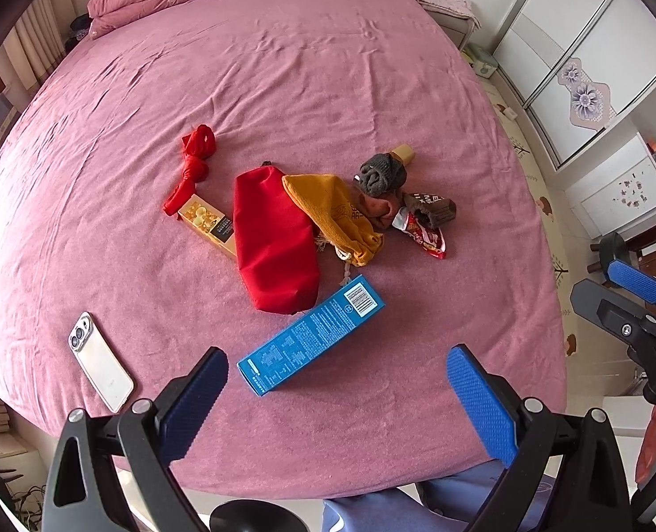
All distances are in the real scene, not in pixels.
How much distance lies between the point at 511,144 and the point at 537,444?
2.294 ft

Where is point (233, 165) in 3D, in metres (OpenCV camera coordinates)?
(-0.152, -0.164, 0.402)

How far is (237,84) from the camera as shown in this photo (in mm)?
465

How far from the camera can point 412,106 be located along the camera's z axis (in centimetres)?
48.2

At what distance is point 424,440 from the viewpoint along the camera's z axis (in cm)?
28.2

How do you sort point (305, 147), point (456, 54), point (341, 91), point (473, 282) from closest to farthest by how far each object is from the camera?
point (473, 282) → point (305, 147) → point (341, 91) → point (456, 54)

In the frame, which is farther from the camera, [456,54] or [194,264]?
[456,54]

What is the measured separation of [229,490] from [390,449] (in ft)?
0.74

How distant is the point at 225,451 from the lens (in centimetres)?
27.3

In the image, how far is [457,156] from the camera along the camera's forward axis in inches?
17.75

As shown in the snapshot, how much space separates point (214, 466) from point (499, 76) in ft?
8.12

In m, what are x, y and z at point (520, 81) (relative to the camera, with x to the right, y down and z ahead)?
(1.312, -1.299, 1.194)

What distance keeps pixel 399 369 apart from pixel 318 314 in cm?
13.2

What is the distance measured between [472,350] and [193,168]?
1.611 ft

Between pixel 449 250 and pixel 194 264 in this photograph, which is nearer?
pixel 194 264

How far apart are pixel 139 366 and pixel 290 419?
0.739 feet

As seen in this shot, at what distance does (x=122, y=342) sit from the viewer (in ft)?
1.00

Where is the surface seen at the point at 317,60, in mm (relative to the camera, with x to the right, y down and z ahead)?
(-28, -485, 507)

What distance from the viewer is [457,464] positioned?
0.895 feet

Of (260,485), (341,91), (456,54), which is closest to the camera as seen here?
(260,485)

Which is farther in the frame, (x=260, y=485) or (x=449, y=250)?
(x=449, y=250)

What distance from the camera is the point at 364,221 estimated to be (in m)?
0.36

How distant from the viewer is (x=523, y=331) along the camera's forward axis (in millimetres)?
351
